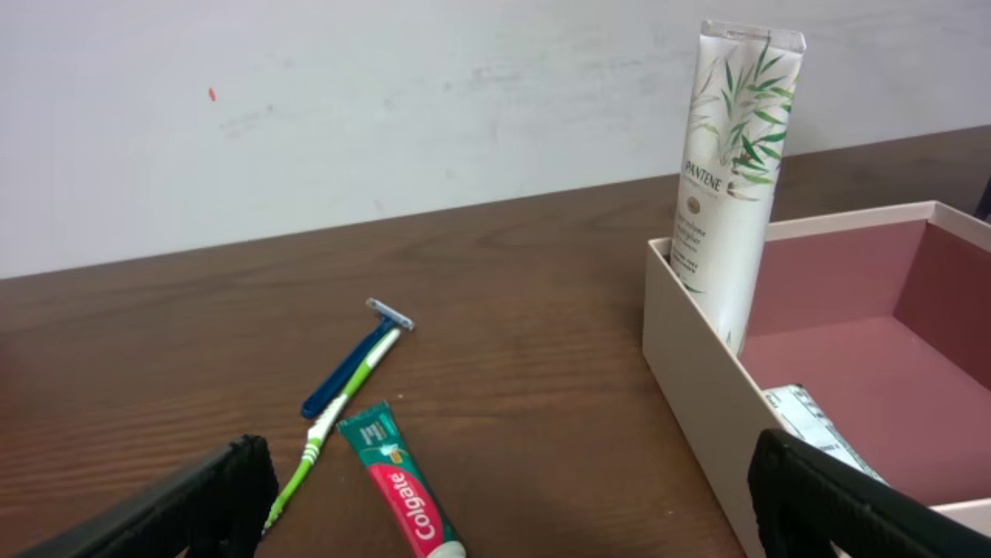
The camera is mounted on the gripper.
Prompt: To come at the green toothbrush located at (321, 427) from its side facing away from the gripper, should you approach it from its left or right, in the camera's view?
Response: left

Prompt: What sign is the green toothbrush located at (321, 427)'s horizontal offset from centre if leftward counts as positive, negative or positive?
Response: positive

